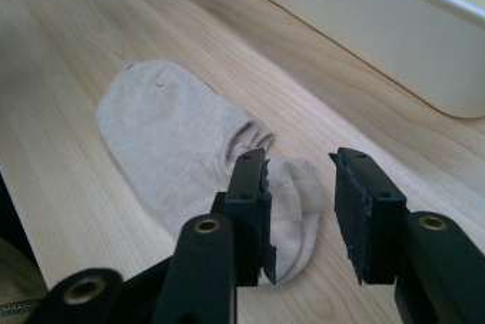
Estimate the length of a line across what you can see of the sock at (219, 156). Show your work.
Actual span ≈ 9.0 cm
Opposite edges: (167, 233), (249, 115)
Apparent span = √((249 − 167)² + (233 − 115)²) = 144 px
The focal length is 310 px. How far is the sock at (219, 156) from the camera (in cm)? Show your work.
Distance from the camera = focal length × actual span ÷ apparent span = 310 × 9.0 ÷ 144 = 19.4 cm
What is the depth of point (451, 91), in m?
0.17
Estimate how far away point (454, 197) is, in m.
0.17
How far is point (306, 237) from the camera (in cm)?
17.0
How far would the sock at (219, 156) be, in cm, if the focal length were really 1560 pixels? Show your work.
Distance from the camera = focal length × actual span ÷ apparent span = 1560 × 9.0 ÷ 144 = 97.5 cm
